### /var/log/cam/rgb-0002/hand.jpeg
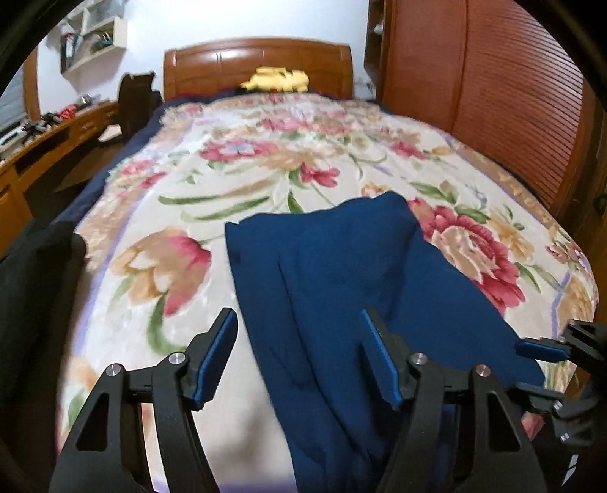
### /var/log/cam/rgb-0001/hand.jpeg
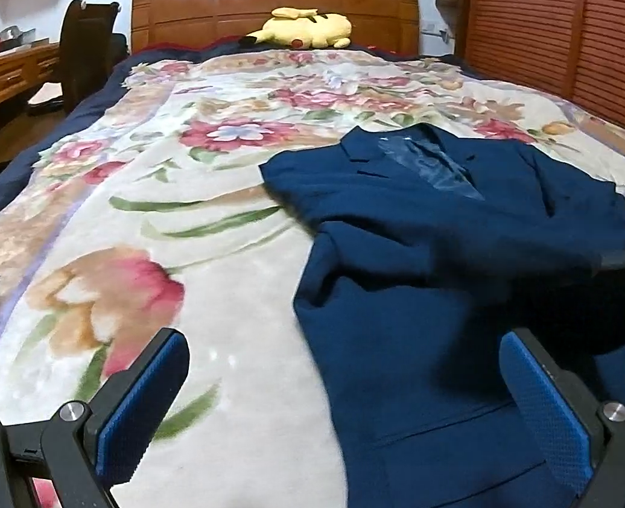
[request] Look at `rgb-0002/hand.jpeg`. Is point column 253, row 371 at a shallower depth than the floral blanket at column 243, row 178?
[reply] yes
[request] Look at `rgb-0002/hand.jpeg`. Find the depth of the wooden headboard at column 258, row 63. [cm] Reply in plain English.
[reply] Maybe 121.4 cm.
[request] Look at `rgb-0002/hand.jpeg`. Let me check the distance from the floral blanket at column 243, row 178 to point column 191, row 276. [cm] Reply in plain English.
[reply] approx 24.3 cm
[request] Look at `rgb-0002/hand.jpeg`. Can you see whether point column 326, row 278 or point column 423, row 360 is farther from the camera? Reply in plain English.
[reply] It would be point column 326, row 278.
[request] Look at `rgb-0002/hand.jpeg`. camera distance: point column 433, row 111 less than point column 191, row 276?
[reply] no
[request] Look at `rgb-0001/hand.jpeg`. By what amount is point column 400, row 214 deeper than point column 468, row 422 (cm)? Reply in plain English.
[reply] Point column 400, row 214 is farther by 13.6 cm.
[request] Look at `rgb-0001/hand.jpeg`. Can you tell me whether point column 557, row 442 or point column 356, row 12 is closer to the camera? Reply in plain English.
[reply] Point column 557, row 442, it seems.
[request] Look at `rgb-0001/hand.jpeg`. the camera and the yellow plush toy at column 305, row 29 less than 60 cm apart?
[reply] no
